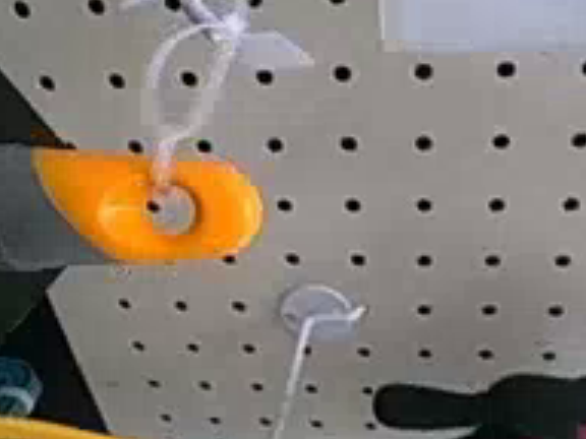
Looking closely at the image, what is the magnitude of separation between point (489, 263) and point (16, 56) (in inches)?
8.18

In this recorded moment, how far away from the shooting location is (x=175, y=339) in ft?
1.108

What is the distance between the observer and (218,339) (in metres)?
0.332

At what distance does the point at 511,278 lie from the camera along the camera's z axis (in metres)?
0.281

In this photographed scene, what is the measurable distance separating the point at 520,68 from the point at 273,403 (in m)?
0.219

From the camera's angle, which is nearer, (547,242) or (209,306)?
(547,242)

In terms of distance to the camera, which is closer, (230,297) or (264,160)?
(264,160)

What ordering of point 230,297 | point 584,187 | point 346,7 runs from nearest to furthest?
point 346,7
point 584,187
point 230,297

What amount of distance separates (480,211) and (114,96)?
152 mm

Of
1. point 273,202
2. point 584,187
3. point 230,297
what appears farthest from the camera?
point 230,297

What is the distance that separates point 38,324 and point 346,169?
0.224m

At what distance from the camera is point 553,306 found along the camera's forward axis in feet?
0.938

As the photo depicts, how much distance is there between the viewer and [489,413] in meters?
0.191

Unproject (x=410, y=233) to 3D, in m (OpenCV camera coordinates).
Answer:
(0.050, 0.006, 0.275)

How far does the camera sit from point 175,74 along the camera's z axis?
0.250m

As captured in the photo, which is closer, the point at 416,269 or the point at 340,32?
the point at 340,32

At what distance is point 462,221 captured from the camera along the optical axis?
0.267 meters

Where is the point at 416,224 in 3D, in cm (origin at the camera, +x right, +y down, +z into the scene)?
(5.2, 0.2, 27.2)

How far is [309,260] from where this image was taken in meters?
0.293

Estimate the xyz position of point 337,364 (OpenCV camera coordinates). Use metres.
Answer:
(0.023, 0.072, 0.330)

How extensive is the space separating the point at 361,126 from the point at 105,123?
10.3 cm

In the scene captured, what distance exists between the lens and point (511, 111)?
0.236 metres
